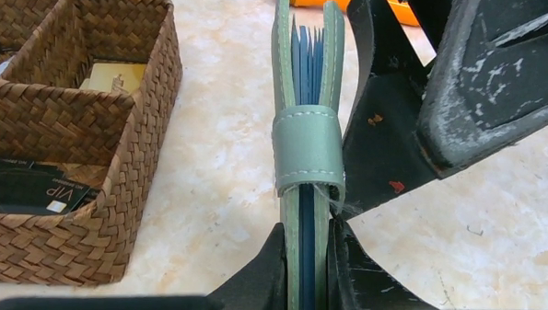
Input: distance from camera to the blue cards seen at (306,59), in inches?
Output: about 4.6 inches
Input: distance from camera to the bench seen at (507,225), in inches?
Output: about 13.5 inches
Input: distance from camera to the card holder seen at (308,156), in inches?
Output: about 4.1 inches
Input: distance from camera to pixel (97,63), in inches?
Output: about 17.5 inches
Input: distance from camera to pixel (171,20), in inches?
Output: about 15.5 inches
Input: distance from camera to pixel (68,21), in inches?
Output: about 15.4 inches
